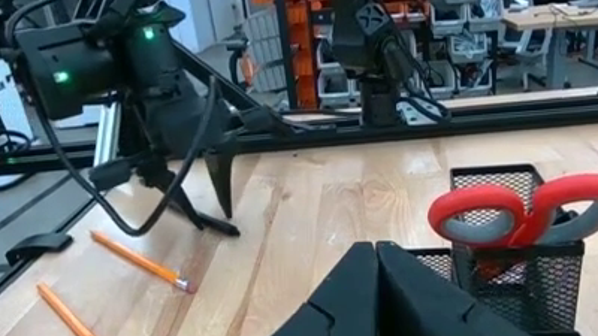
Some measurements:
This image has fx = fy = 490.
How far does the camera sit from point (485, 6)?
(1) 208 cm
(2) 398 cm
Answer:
(1)
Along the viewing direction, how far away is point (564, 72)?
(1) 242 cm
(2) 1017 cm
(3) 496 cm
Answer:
(1)
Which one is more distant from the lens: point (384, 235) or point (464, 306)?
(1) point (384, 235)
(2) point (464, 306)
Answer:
(1)
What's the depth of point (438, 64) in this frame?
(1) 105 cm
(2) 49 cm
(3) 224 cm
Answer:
(3)
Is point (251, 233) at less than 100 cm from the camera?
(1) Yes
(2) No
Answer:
(1)
